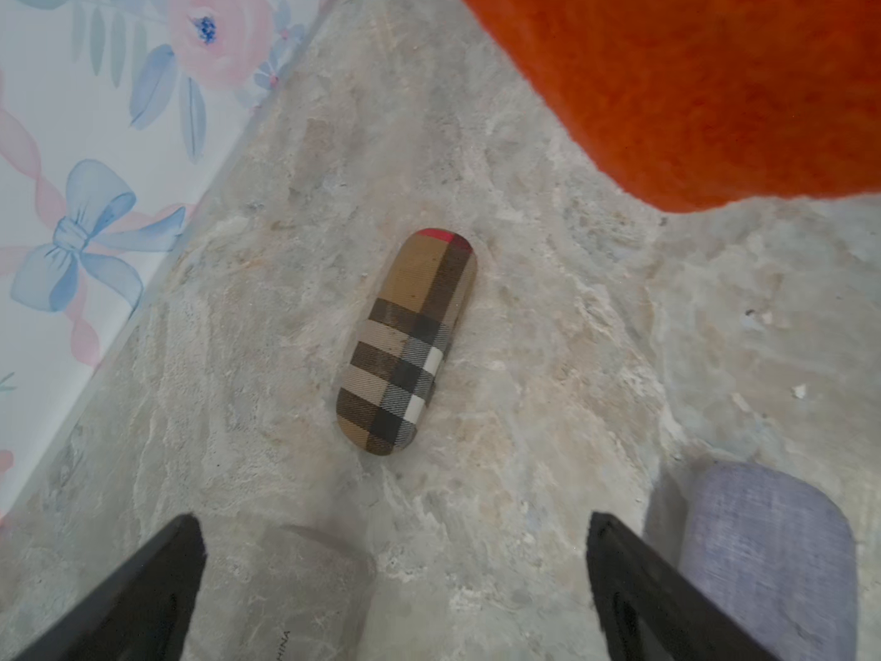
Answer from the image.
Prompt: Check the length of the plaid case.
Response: Roughly 0.158 metres at its longest.

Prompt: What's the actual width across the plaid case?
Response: Something like 0.060 metres.

